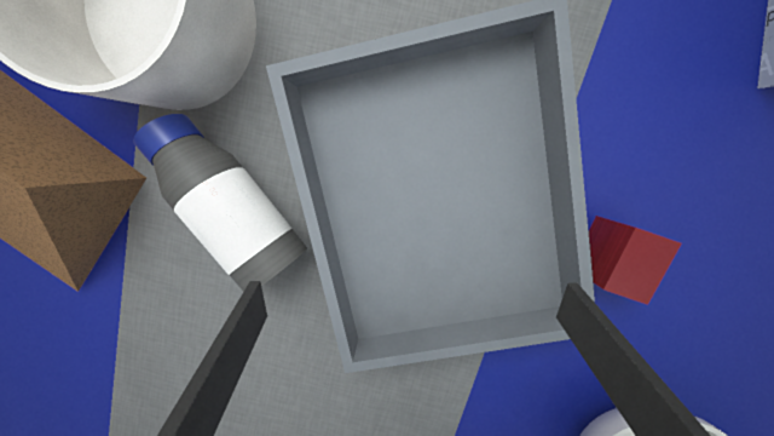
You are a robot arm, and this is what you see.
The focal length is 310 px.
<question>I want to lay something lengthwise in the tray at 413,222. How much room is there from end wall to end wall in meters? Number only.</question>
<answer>0.160</answer>
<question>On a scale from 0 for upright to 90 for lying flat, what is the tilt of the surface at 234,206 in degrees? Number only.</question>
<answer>51</answer>
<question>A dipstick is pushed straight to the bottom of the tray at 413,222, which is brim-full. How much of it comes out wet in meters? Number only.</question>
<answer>0.024</answer>
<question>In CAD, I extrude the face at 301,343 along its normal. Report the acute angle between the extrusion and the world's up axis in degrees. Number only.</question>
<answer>0</answer>
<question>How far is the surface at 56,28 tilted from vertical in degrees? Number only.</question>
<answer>1</answer>
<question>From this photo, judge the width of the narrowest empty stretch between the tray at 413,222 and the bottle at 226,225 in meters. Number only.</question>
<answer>0.008</answer>
